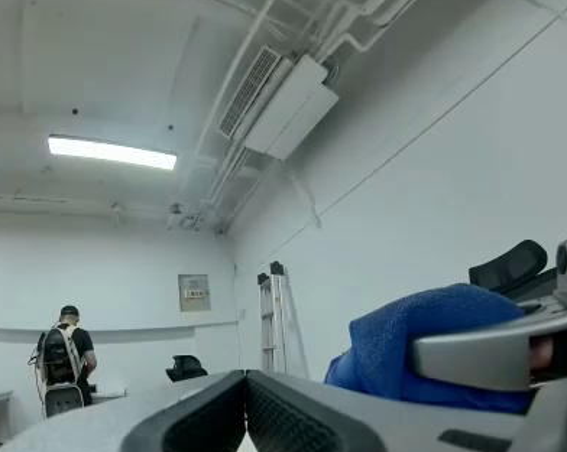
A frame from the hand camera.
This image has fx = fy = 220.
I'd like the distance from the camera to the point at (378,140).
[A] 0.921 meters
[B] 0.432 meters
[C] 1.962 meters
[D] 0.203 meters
C
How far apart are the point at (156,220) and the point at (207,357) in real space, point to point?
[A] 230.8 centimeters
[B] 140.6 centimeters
A
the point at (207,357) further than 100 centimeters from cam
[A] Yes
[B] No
A
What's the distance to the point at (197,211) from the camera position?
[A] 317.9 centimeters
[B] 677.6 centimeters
A
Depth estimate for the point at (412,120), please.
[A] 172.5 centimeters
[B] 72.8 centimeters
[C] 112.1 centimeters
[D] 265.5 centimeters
A
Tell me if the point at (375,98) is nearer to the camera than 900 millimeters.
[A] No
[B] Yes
A
